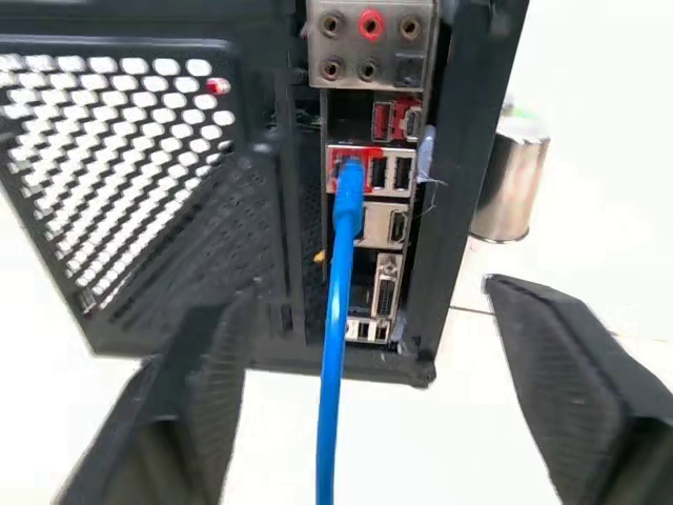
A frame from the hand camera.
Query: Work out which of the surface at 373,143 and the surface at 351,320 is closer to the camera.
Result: The surface at 373,143.
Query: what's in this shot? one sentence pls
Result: A blue cable is plugged into the port panel of a black computer case, with two dark gripper fingers in the foreground and a shiny metal cylinder off to the right.
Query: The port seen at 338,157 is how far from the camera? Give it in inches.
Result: 6.0 inches.
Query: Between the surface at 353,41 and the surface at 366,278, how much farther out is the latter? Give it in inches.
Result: 2.5 inches.
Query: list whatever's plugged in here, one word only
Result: Cable
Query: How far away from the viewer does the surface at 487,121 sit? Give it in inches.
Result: 5.5 inches.
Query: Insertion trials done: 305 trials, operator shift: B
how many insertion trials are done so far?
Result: 305 trials
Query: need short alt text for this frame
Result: Blue cable in computer's rear ports
